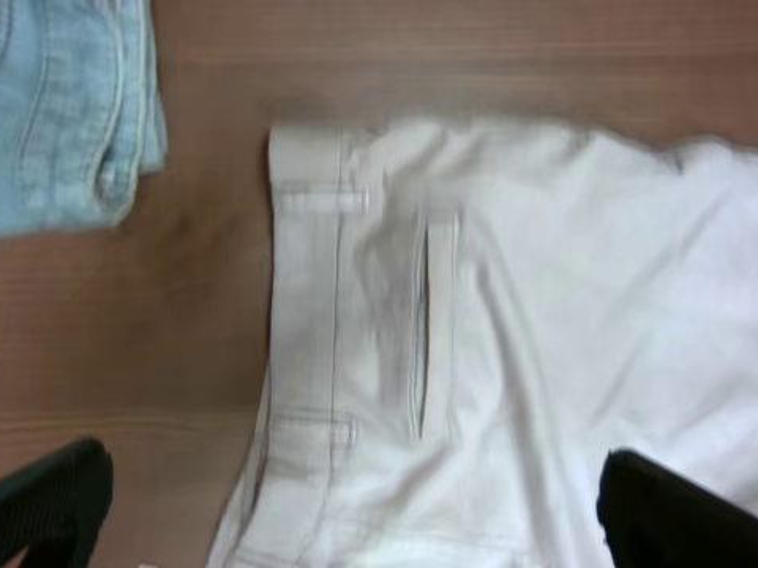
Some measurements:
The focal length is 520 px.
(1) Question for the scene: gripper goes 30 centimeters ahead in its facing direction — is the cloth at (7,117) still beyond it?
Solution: no
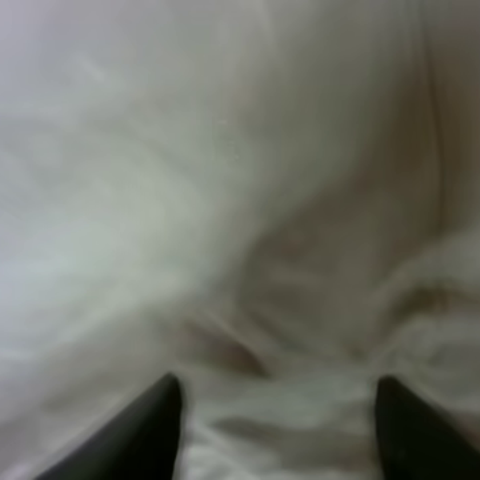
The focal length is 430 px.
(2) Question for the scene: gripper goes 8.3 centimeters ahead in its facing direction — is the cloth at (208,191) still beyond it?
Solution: no
